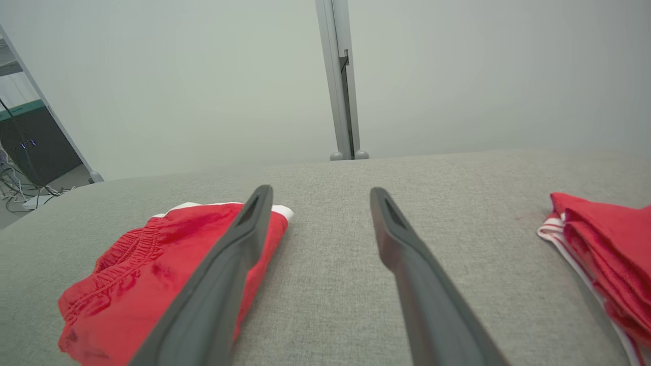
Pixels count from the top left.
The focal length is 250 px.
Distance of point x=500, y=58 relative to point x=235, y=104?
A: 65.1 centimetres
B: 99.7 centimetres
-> A
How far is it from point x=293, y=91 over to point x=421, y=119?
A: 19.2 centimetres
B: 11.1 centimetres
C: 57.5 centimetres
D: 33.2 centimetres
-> D
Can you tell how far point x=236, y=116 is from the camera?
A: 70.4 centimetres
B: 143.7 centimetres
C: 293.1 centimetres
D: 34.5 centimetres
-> A
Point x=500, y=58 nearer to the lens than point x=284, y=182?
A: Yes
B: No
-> B
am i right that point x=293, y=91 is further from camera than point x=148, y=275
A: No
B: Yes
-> B
